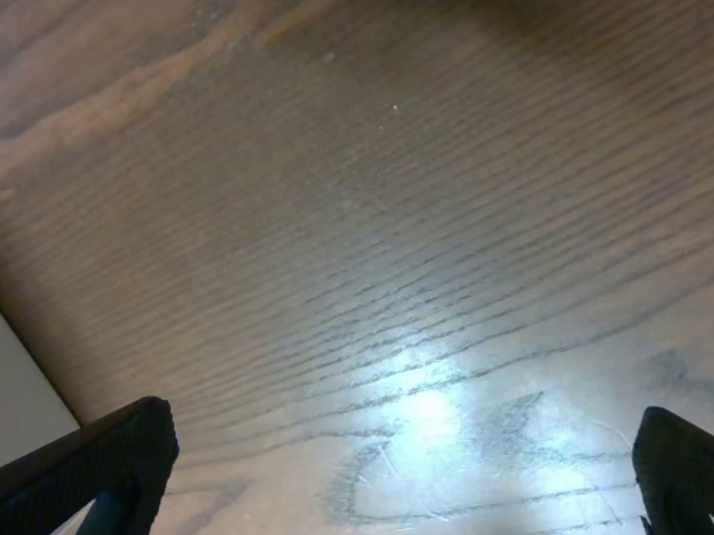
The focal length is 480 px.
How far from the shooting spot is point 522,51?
0.170 m

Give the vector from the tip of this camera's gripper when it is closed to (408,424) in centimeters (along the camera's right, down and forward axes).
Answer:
(1.7, 4.0, 13.3)

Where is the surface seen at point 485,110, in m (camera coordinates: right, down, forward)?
(0.049, -0.060, 0.179)

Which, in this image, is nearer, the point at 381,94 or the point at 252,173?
the point at 381,94

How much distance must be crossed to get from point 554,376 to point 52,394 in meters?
0.256

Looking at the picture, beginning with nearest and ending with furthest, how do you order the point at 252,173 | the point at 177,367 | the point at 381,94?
the point at 381,94, the point at 252,173, the point at 177,367

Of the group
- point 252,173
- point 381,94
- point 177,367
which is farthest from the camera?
point 177,367

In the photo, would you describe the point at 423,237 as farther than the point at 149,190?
No

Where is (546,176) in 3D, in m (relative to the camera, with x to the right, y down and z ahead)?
(0.073, -0.035, 0.180)

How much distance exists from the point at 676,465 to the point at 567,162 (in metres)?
0.127

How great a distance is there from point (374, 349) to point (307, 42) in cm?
13.2

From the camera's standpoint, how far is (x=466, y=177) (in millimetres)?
188

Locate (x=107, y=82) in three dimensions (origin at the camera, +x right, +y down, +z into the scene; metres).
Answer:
(-0.105, -0.079, 0.213)

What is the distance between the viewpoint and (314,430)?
0.241 m

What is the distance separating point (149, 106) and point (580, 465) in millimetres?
248

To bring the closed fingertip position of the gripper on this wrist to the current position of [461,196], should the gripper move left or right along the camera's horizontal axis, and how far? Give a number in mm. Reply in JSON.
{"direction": "right", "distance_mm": 34}

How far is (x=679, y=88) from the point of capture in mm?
161

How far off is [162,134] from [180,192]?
25 millimetres

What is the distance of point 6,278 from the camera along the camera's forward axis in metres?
0.258

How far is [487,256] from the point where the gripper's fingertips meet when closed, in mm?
117

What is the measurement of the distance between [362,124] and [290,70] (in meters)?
0.035

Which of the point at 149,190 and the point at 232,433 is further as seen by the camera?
the point at 232,433

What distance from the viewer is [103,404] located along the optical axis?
0.268 metres

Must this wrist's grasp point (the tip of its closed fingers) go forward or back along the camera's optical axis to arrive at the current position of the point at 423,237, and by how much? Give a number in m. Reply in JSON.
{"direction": "forward", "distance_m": 0.105}

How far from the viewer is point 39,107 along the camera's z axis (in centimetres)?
22.5

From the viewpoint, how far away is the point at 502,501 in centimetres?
22.8

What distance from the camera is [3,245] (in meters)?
0.253
